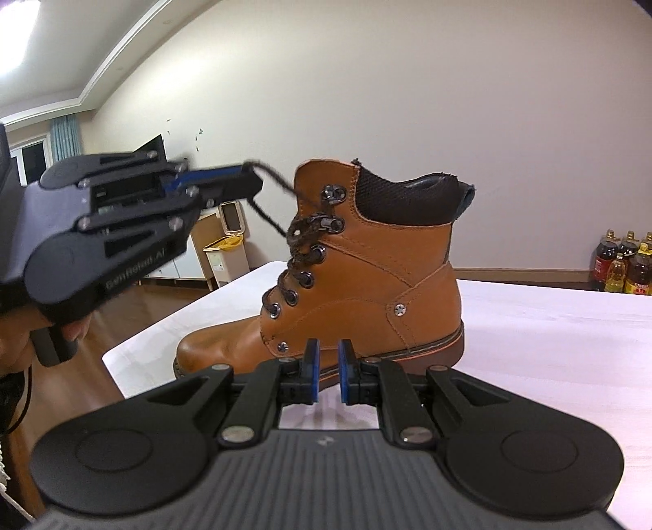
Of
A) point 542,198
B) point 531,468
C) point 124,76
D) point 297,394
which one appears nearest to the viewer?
point 531,468

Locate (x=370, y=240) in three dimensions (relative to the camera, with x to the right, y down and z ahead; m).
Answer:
(0.027, -0.024, 0.185)

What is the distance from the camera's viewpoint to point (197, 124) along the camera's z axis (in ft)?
6.829

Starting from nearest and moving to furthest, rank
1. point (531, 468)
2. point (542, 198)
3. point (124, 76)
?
point (531, 468) → point (542, 198) → point (124, 76)

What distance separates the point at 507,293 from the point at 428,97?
5.037 feet

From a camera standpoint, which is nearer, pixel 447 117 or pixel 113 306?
pixel 447 117

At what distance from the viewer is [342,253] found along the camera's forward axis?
0.185 m

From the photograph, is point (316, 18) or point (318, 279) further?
point (316, 18)

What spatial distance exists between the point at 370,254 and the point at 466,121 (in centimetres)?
163.8

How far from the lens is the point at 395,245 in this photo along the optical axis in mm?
189

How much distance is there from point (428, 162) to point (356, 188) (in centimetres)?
163.0

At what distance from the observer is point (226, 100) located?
74.62 inches

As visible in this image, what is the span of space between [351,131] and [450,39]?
850 millimetres

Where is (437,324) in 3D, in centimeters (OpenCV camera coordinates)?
(8.1, 3.3, 21.4)

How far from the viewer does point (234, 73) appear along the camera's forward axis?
1.779m

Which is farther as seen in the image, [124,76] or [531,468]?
[124,76]

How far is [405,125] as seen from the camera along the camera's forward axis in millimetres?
1535

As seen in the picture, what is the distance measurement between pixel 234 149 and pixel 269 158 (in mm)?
326

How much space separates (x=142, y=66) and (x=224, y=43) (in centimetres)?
119.3

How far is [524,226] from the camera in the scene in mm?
1458

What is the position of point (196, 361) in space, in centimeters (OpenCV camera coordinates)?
(-11.2, 7.0, 23.8)

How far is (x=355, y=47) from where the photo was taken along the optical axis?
1428mm

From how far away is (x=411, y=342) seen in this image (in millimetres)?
210
